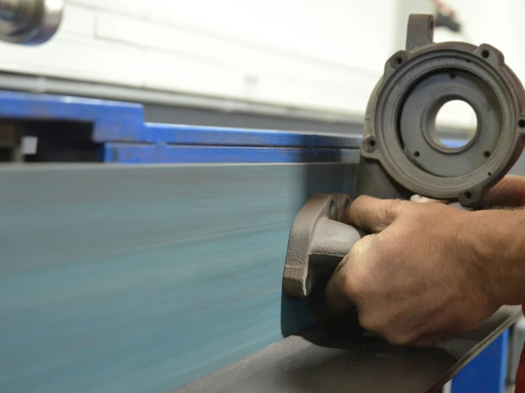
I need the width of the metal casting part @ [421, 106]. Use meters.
For the metal casting part @ [421, 106], the width is 0.140 m.
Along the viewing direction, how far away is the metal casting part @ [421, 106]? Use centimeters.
Relative to the camera, the metal casting part @ [421, 106] sits at a depth of 60.7 cm.
